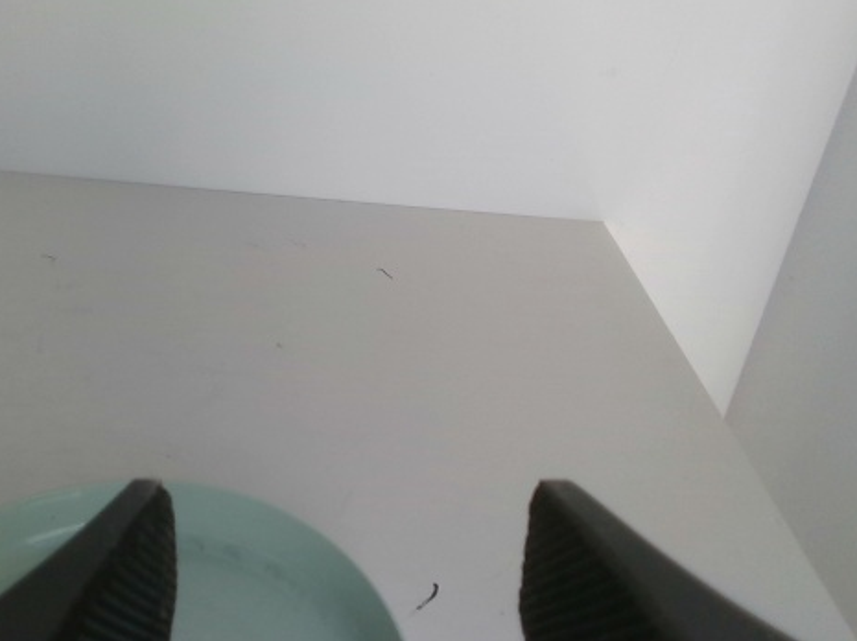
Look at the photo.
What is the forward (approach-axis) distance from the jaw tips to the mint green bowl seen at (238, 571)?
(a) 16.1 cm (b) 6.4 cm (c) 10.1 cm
a
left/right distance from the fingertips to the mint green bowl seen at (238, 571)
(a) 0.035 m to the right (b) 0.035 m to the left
b
